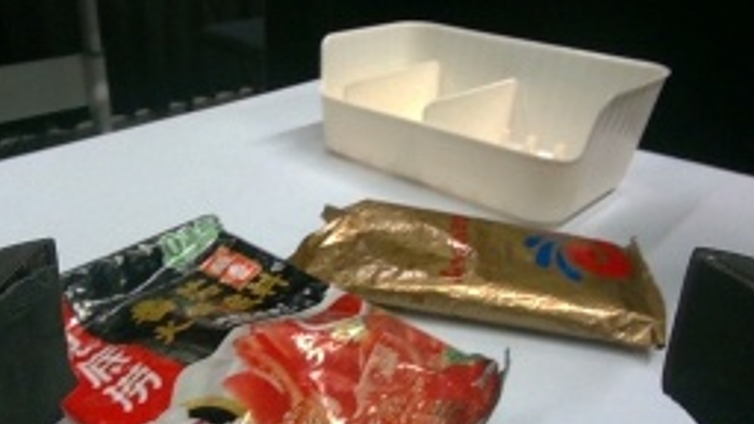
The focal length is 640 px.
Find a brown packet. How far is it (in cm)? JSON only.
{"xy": [469, 269], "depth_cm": 33.6}
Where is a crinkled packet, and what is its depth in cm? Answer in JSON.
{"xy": [281, 413], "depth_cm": 22.2}
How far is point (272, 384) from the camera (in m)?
0.234
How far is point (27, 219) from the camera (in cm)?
42.5
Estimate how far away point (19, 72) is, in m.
1.757
